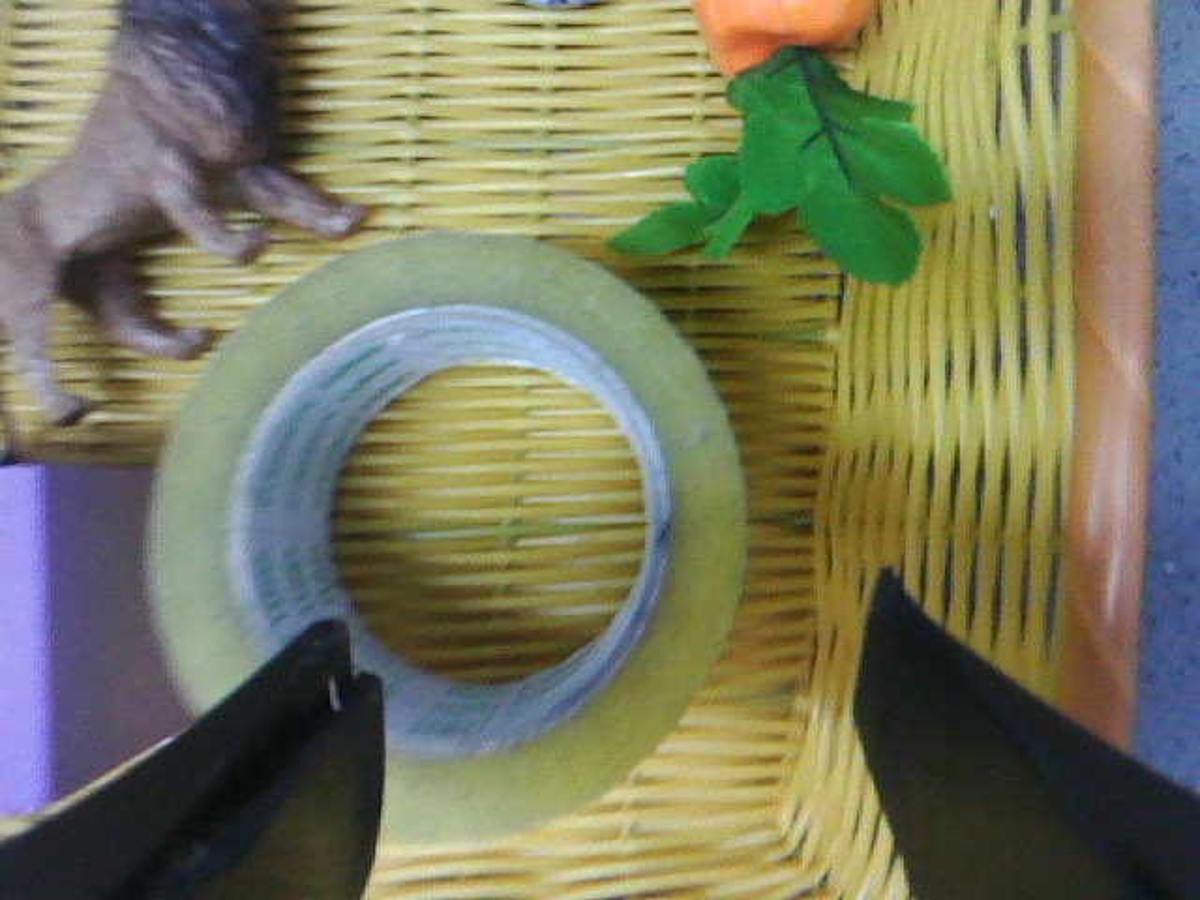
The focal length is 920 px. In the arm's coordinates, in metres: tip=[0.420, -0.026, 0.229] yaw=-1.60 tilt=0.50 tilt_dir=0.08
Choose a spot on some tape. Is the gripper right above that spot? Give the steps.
Tape: pixel (705, 505)
Going straight down, the gripper lands at: (633, 639)
Offset right in the image ≈ 0.014 m
Offset up in the image ≈ 0.024 m
Image right, in the arm's axes = (cos(yaw), sin(yaw)) = (cos(-1.60), sin(-1.60)) = (-0.029, -1.000)
Image up, in the arm's axes = (-sin(yaw), cos(yaw)) = (1.000, -0.029)
Move = offset right * image right + offset up * image up = 0.014 * (-0.029, -1.000) + 0.024 * (1.000, -0.029) = (0.024, -0.015) m
Target = tip + move = (0.420, -0.026) + (0.024, -0.015) = (0.444, -0.041) m
Length of the move = sqrt(0.024^2 + (-0.015)^2) = 0.028 m
Lined up (within 0.02 m)? 0.028 >= 0.02, so no
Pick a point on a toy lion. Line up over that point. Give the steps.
Toy lion: pixel (171, 132)
Going straight down, the gripper lands at: (633, 639)
Offset right in the image ≈ -0.102 m
Offset up in the image ≈ 0.112 m
Image right, in the arm's axes = (cos(yaw), sin(yaw)) = (cos(-1.60), sin(-1.60)) = (-0.029, -1.000)
Image up, in the arm's axes = (-sin(yaw), cos(yaw)) = (1.000, -0.029)
Move = offset right * image right + offset up * image up = -0.102 * (-0.029, -1.000) + 0.112 * (1.000, -0.029) = (0.115, 0.099) m
Target = tip + move = (0.420, -0.026) + (0.115, 0.099) = (0.535, 0.073) m
Length of the move = sqrt(0.115^2 + 0.099^2) = 0.152 m
Lined up already (within 0.02 m)? 0.152 >= 0.02, so no
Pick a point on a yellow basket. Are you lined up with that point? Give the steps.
Yellow basket: pixel (1105, 374)
Going straight down, the gripper lands at: (633, 639)
Offset right in the image ≈ 0.084 m
Offset up in the image ≈ 0.045 m
Image right, in the arm's axes = (cos(yaw), sin(yaw)) = (cos(-1.60), sin(-1.60)) = (-0.029, -1.000)
Image up, in the arm's axes = (-sin(yaw), cos(yaw)) = (1.000, -0.029)
Move = offset right * image right + offset up * image up = 0.084 * (-0.029, -1.000) + 0.045 * (1.000, -0.029) = (0.043, -0.085) m
Target = tip + move = (0.420, -0.026) + (0.043, -0.085) = (0.463, -0.111) m
Length of the move = sqrt(0.043^2 + (-0.085)^2) = 0.095 m
Lined up (within 0.02 m)? 0.095 >= 0.02, so no
